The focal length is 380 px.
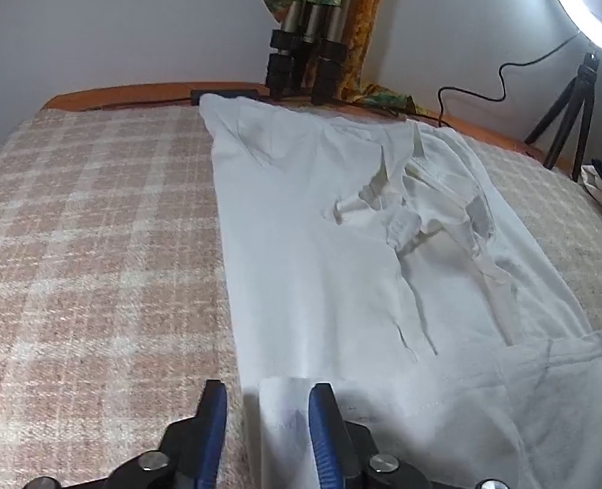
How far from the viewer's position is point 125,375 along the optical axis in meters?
0.135

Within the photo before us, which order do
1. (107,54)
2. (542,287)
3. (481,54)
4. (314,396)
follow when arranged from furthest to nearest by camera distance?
(481,54), (107,54), (542,287), (314,396)

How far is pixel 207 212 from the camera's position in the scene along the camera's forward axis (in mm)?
219

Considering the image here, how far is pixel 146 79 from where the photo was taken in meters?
0.382

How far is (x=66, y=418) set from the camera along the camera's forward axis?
0.376 feet

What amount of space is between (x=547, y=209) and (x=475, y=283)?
0.723 ft

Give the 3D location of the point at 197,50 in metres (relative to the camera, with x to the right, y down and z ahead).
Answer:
(-0.110, -0.226, 0.376)

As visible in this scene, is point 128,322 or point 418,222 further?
point 418,222

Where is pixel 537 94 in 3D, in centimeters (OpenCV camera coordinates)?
(37.4, -24.7, 47.1)

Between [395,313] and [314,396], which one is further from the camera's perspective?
[395,313]

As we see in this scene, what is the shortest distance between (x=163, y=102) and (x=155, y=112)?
0.024 meters

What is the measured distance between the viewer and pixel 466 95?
0.472 meters

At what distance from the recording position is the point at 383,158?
0.274m

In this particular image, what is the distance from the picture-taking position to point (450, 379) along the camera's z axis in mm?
154

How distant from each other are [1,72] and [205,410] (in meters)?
0.477

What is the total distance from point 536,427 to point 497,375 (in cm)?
3.6

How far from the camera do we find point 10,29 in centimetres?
28.0

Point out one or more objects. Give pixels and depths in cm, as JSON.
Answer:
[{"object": "white shirt", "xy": [320, 261], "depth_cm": 19.6}, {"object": "tripod", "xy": [308, 48], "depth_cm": 35.8}]
